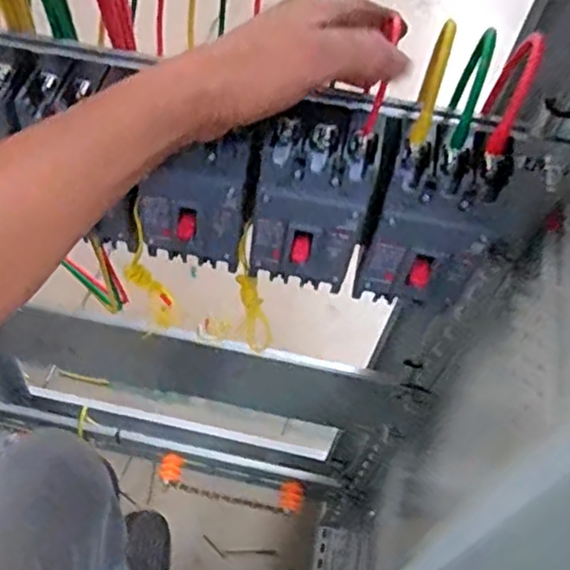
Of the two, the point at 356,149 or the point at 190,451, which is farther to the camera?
the point at 190,451

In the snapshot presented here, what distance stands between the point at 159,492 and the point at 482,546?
0.588 meters

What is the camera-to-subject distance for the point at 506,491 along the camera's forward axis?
95.1cm

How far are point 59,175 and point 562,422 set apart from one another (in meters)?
0.779

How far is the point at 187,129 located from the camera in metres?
0.376

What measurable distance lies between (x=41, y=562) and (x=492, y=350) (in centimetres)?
72.0

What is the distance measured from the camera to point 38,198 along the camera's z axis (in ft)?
1.080

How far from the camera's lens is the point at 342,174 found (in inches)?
17.67

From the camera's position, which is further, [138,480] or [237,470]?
[138,480]

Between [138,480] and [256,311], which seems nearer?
[256,311]

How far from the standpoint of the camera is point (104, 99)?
14.00 inches

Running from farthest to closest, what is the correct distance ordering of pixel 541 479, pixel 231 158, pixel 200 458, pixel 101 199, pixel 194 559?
pixel 194 559
pixel 200 458
pixel 541 479
pixel 231 158
pixel 101 199

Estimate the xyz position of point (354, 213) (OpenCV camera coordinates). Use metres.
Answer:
(0.044, -0.046, 0.456)

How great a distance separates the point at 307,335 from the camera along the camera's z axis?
1.717m

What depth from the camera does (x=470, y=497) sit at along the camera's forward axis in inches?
39.71

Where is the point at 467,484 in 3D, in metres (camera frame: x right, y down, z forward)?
(0.282, 0.312, 1.018)

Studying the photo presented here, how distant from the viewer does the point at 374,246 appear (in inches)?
18.78

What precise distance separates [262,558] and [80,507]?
2.442ft

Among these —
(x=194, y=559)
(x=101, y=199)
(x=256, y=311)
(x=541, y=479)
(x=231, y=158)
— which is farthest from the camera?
(x=194, y=559)

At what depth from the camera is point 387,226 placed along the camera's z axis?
46.1cm

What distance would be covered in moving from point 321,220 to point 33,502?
12.46 inches

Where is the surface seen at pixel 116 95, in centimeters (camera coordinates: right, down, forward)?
(-9.0, -9.8, 35.6)

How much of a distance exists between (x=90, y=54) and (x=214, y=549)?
0.959 m
